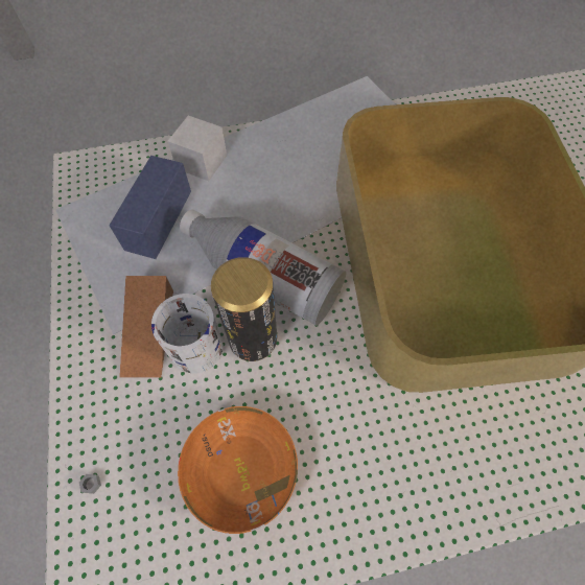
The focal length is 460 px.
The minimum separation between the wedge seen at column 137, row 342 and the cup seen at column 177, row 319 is 0.5 cm.
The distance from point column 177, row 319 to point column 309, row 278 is 14.5 cm.
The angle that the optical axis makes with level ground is 63 degrees.
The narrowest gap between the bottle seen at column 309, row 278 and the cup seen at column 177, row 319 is 5.2 cm.
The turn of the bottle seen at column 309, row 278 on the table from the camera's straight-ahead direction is 58 degrees.
